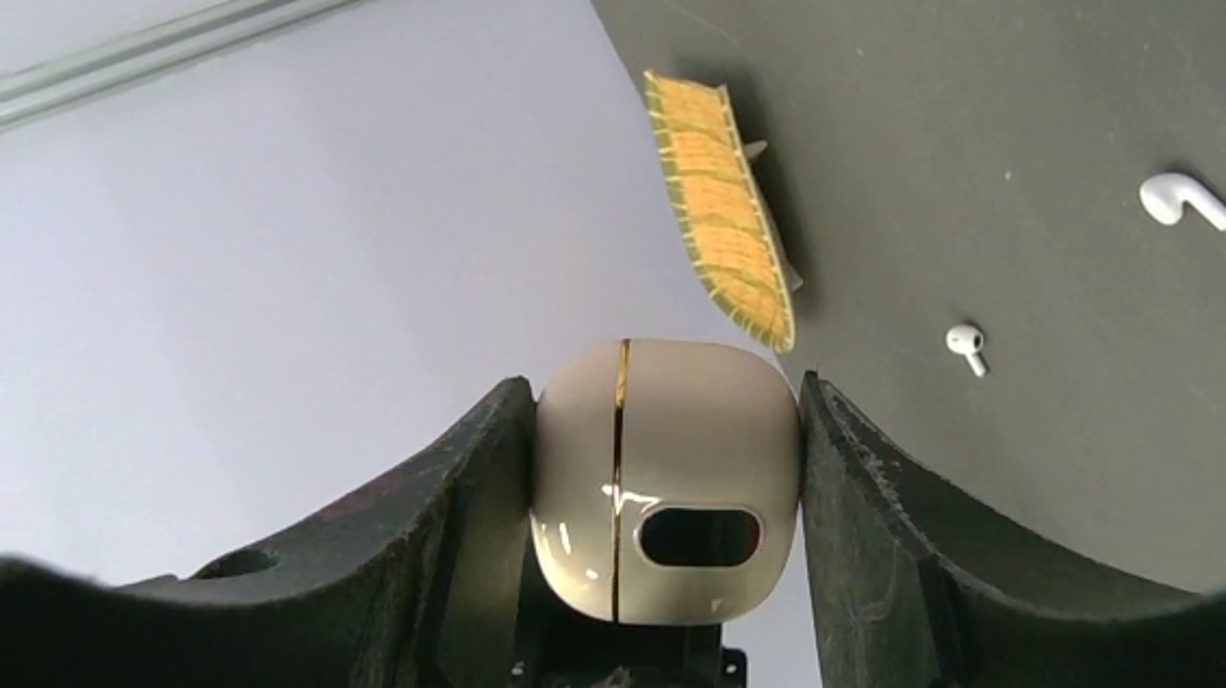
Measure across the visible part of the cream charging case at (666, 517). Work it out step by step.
Actual size: about 4.8 cm
Edges: (666, 341), (666, 623)
Size in pixels = 623 - 341 = 282 px
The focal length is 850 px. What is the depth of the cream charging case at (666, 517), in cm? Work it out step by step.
Distance from the camera = focal length * actual size / size in pixels = 850 * 4.8 / 282 = 14.5 cm
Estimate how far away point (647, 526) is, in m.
0.14
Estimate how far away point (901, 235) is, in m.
0.48
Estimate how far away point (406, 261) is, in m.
0.75
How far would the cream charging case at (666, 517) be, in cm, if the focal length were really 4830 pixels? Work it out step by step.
Distance from the camera = focal length * actual size / size in pixels = 4830 * 4.8 / 282 = 82.2 cm
